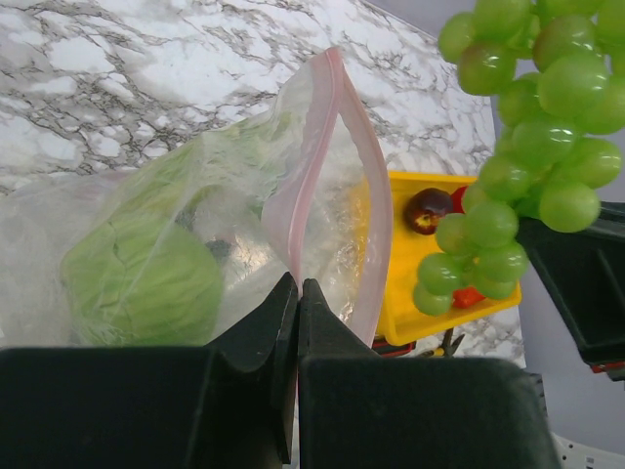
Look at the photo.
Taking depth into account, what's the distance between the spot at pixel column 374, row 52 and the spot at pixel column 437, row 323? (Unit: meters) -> About 0.481m.
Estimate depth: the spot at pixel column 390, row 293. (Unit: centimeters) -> About 60.4cm.
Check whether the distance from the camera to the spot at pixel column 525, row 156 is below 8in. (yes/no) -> Yes.
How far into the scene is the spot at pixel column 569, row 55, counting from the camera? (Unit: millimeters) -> About 128mm.
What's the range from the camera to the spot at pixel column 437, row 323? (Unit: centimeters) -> About 60.0cm.
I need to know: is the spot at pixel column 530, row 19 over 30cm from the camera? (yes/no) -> No.
